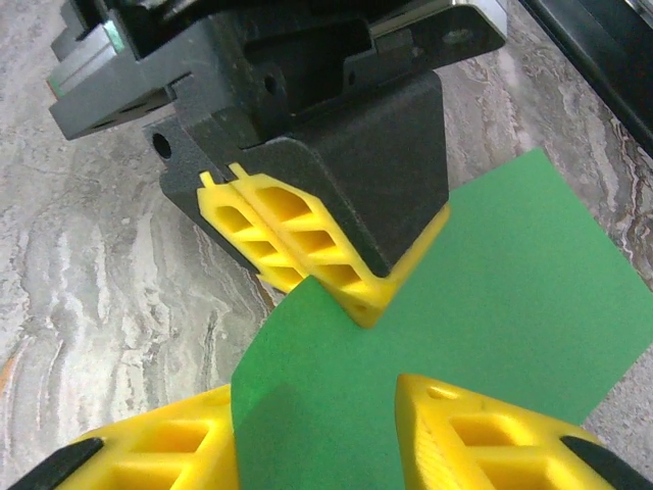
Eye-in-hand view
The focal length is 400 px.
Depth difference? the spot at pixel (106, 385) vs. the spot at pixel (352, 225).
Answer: 3.9 cm.
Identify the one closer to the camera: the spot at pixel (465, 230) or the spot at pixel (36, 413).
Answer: The spot at pixel (36, 413).
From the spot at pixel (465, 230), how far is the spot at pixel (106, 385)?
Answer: 14.1 cm.
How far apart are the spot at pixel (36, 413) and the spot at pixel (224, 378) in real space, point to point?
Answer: 5.1 cm.
